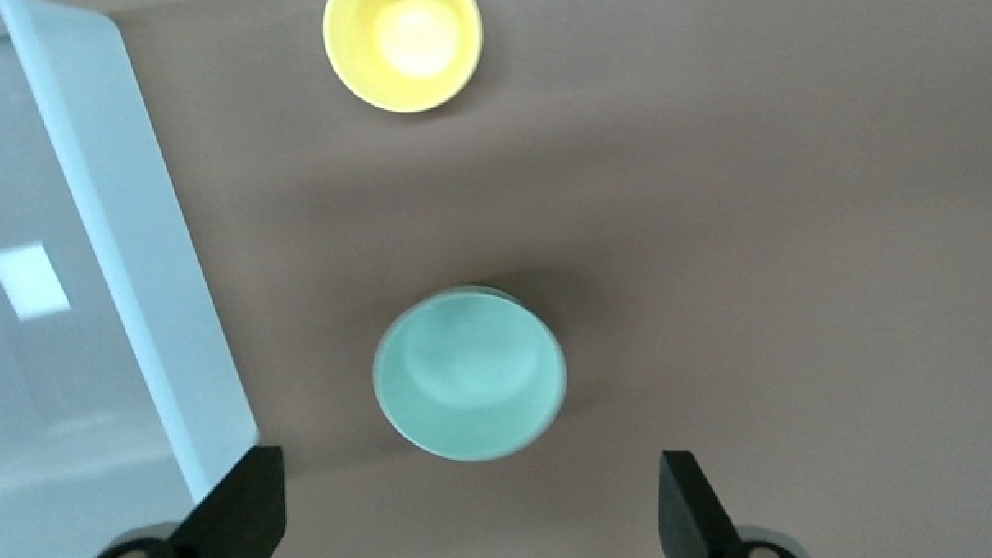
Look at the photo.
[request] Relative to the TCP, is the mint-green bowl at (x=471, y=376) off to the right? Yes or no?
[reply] no
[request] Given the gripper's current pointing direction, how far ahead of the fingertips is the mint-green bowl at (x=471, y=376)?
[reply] about 11.2 inches
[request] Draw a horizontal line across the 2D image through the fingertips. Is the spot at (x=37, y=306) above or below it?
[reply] above
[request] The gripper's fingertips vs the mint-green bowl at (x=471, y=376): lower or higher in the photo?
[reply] lower
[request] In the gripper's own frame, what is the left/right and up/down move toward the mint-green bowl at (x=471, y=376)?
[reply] left: 0.8 inches, then down: 2.9 inches
